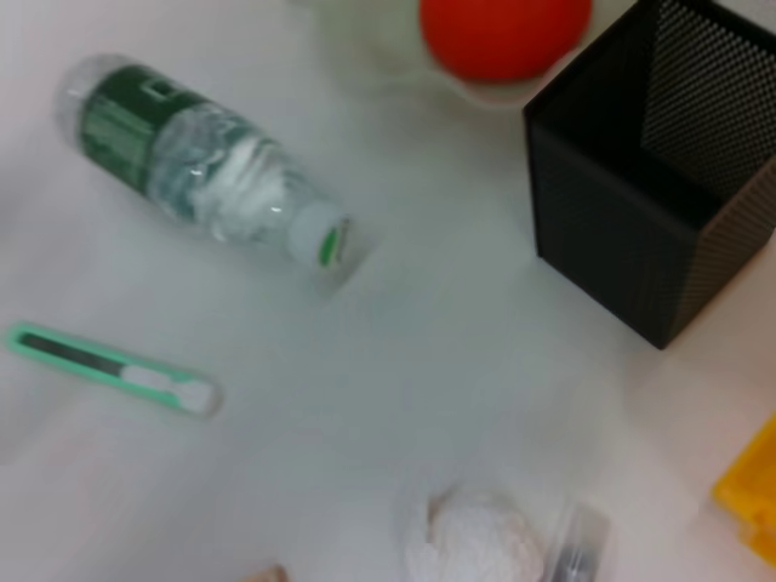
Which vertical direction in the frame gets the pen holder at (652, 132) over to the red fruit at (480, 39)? Up
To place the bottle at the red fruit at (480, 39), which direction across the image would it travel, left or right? Right
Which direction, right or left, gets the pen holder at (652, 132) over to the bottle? Left
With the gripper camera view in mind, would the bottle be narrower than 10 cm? Yes
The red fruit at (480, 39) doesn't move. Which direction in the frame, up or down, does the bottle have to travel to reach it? Up
